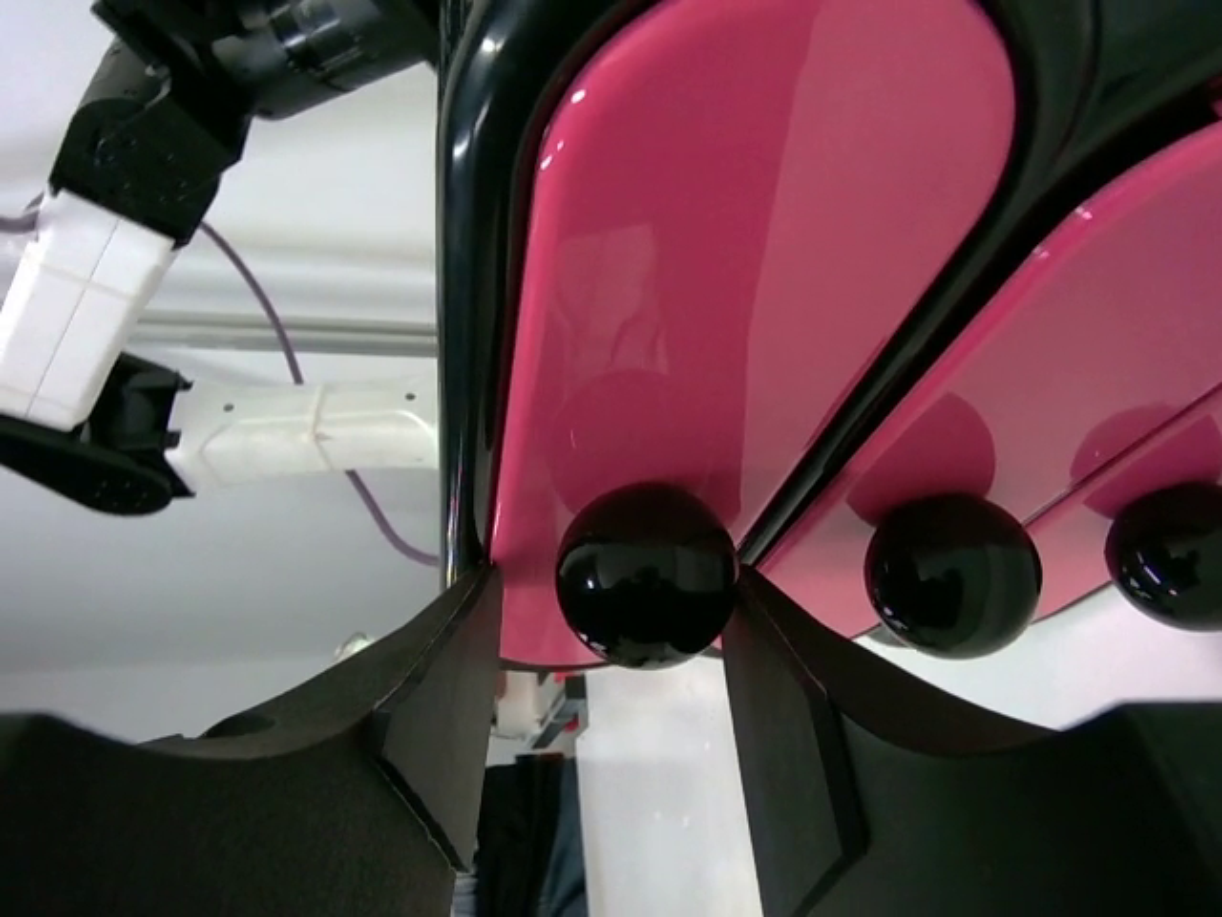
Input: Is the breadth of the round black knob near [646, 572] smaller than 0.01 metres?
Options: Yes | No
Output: No
